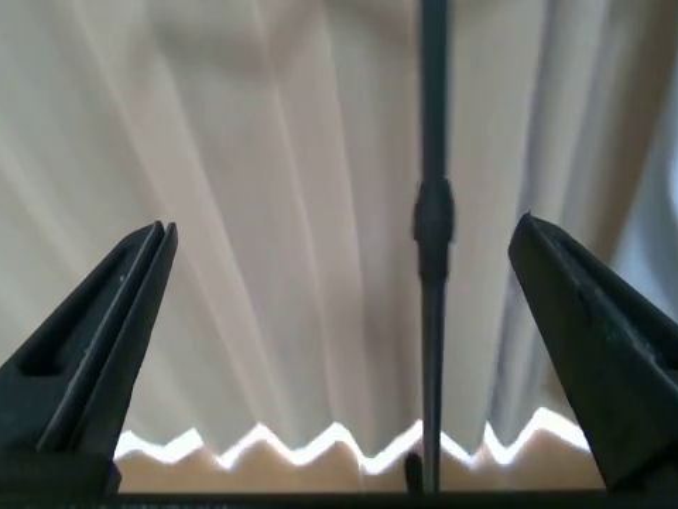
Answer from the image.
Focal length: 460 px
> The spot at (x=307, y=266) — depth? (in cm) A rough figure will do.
61
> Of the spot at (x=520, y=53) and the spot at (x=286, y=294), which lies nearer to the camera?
spot at (x=520, y=53)
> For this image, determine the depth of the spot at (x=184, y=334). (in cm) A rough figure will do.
72
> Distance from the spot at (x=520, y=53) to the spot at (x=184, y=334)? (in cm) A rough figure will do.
60
